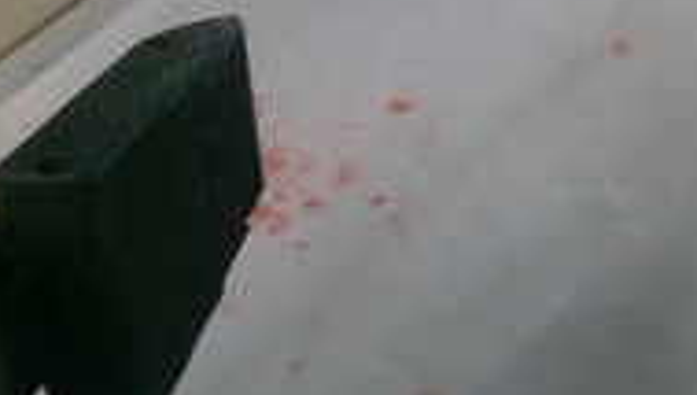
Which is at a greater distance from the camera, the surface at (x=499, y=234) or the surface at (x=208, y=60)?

The surface at (x=499, y=234)

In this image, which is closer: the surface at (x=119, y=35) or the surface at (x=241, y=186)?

The surface at (x=241, y=186)

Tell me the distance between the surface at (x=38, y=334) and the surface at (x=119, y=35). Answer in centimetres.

About 12.7 cm

